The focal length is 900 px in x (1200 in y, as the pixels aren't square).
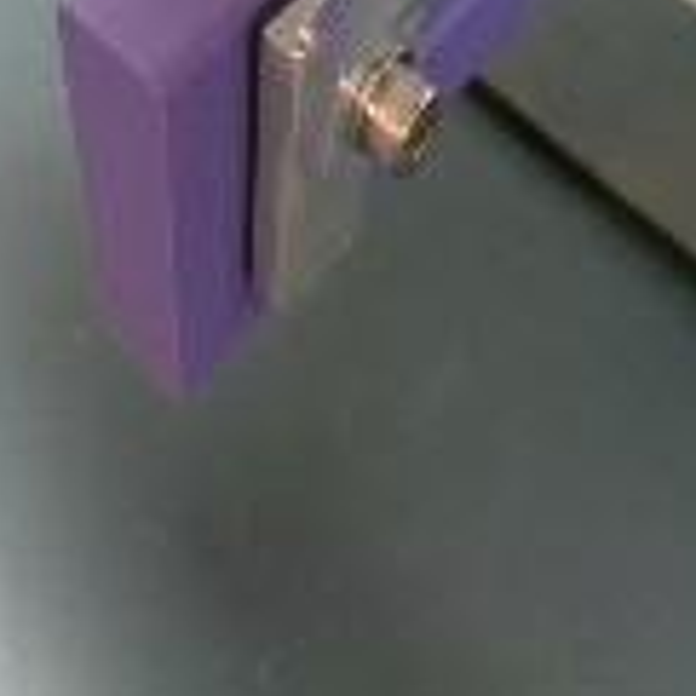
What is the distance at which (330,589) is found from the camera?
0.641ft

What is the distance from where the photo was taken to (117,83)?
117 mm

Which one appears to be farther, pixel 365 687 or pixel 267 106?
pixel 365 687

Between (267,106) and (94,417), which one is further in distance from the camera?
(94,417)

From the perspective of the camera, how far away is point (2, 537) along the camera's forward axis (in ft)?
0.60

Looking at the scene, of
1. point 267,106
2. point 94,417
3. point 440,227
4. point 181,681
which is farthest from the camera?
point 440,227

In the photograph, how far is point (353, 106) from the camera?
11.9 cm

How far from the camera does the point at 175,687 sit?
177 millimetres

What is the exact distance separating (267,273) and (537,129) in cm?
14.9

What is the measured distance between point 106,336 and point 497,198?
0.378ft

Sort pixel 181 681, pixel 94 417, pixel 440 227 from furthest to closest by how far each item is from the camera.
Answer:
pixel 440 227, pixel 94 417, pixel 181 681

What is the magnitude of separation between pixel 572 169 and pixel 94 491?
157 millimetres

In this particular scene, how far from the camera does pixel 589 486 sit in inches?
8.81

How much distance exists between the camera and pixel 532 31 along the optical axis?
0.879 feet

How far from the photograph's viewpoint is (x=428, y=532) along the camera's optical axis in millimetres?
208

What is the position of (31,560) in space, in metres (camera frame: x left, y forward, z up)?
(0.067, 0.182, -0.034)

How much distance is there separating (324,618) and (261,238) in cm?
7.8

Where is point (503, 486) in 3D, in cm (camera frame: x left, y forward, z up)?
(-3.5, 21.8, -2.4)

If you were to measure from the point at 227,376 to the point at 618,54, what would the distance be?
0.423ft

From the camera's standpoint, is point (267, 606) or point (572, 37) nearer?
point (267, 606)

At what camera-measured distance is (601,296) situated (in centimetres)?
25.3

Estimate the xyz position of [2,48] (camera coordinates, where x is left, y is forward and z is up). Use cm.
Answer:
(10.0, 24.9, 6.6)

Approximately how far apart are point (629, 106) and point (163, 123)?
17.7 cm
